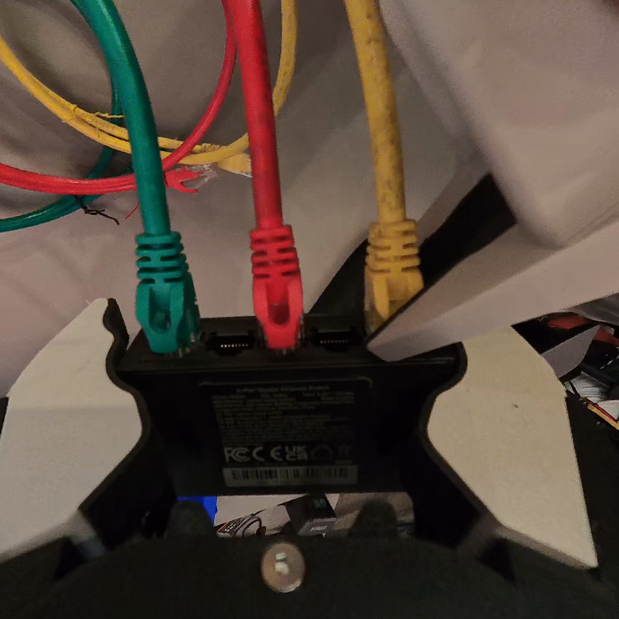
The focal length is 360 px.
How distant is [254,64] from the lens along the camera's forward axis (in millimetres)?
71

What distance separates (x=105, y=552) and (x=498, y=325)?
80 mm

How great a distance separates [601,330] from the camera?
1.81 meters

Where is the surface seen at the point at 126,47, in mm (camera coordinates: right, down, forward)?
(-36, -51, 69)

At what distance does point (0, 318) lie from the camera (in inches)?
9.29

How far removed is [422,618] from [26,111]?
269mm

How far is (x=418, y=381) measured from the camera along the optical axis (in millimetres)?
90

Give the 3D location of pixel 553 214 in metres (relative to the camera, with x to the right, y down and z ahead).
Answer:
(0.033, -0.013, 0.053)

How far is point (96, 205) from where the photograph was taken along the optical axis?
0.752 feet

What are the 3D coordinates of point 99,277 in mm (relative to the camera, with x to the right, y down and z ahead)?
(-154, -23, 253)

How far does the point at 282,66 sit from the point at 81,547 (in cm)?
19.9

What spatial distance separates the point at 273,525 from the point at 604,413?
1377 mm

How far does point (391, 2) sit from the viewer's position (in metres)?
0.07

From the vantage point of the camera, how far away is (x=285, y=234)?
3.22 inches

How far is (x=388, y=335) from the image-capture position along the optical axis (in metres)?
0.08

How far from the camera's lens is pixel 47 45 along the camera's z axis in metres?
0.18
